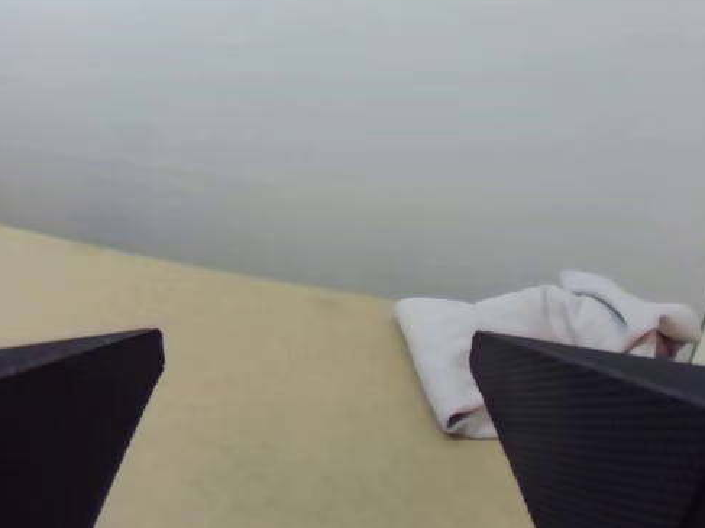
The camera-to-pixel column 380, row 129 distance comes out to 63.8 cm.
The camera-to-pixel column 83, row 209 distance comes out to 69.7 cm.
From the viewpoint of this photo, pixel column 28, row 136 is 67.2 cm away.
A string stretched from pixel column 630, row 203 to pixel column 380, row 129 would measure 38.1 cm.
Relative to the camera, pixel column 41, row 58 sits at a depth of 63.6 cm.
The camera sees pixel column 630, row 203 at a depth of 63.9 cm.
